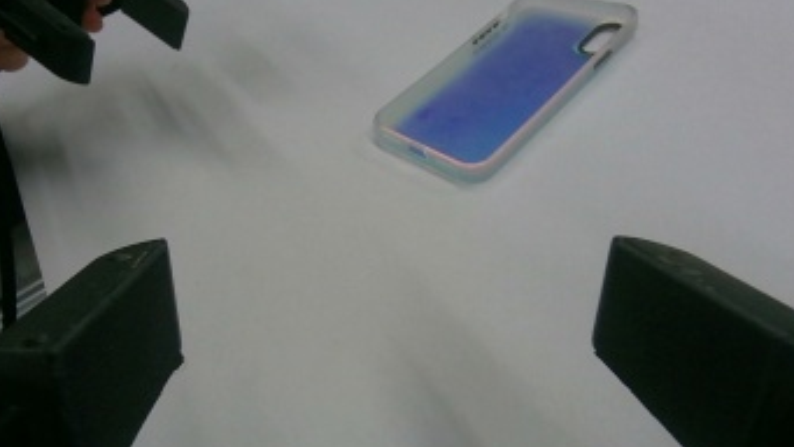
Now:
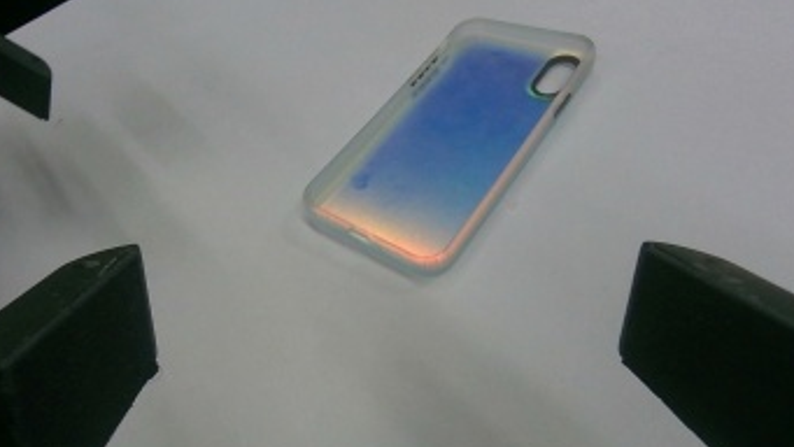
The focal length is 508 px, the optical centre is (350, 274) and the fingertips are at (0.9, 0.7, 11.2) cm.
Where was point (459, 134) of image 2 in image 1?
[510, 82]
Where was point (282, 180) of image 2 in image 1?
[357, 110]
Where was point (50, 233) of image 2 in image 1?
[162, 148]
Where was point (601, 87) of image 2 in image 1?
[640, 48]
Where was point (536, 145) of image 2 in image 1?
[575, 91]
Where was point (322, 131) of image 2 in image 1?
[394, 76]
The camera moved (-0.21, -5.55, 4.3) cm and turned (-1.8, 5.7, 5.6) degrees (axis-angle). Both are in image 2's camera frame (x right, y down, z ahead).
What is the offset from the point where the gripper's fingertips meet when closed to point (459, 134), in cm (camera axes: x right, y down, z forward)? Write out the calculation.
Same point in image 1: (510, 82)
Lens distortion: small
With the camera's turn undone = (510, 82) rotated by (1.8, -5.7, -5.6) degrees = (438, 56)
Disparity in y = 56 - 134 = -78 px
Pixels from centre = 56 - 274 = -218 px
Depth = (focal length * move down - pixels from centre * move ahead) / disparity = (508 * (-5.55) - (-218) * 4.3) / (-78) = (-2819.4 - (-937.4)) / (-78) = -1882 / (-78) = 24.1 cm
Right of the camera = (x - centre x) * depth / focal length = (459 - 350) * 24.1 / 508 = 5.2 cm
Down from the camera = (y - centre y) * depth / focal length = (134 - 274) * 24.1 / 508 = -6.6 cm
From the fingertips = (right, down, depth) - fingertips = (5.2, -6.6, 24.1) - (0.9, 0.7, 11.2) = (4.3, -7.3, 12.9) cm
Between the fingers? no
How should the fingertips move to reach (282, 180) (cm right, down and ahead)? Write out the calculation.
Same point in image 1: (357, 110)
Lens distortion: small
With the camera's turn undone = (357, 110) rotated by (1.8, -5.7, -5.6) degrees = (289, 94)
Disparity in y = 94 - 180 = -86 px
Pixels from centre = 94 - 274 = -180 px
Depth = (focal length * move down - pixels from centre * move ahead) / disparity = (508 * (-5.55) - (-180) * 4.3) / (-86) = (-2819.4 - (-774)) / (-86) = -2045.4 / (-86) = 23.8 cm
Right of the camera = (x - centre x) * depth / focal length = (282 - 350) * 23.8 / 508 = -3.2 cm
Down from the camera = (y - centre y) * depth / focal length = (180 - 274) * 23.8 / 508 = -4.4 cm
From the fingertips = (right, down, depth) - fingertips = (-3.2, -4.4, 23.8) - (0.9, 0.7, 11.2) = (-4.1, -5.1, 12.6) cm
Between the fingers? no
